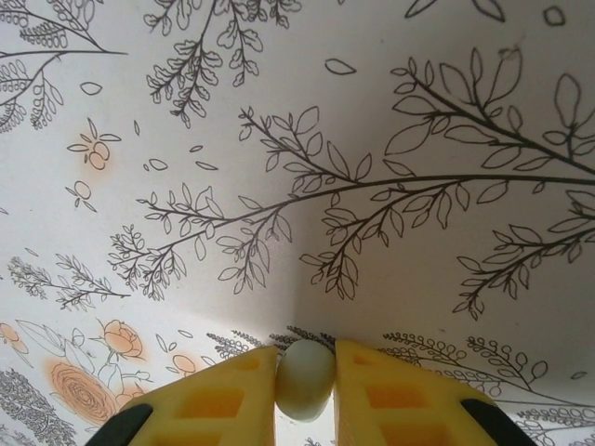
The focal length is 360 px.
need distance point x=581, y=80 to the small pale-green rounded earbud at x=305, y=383 Around 8.0 cm.
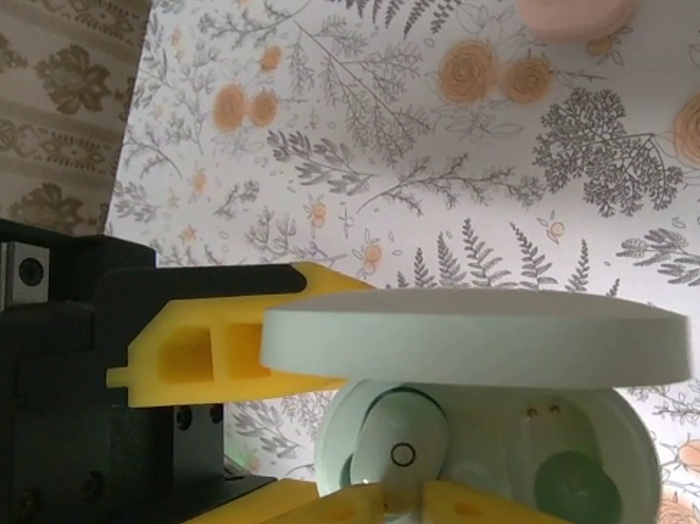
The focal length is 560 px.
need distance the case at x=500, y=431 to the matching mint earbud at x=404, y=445 Around 1.6 cm.
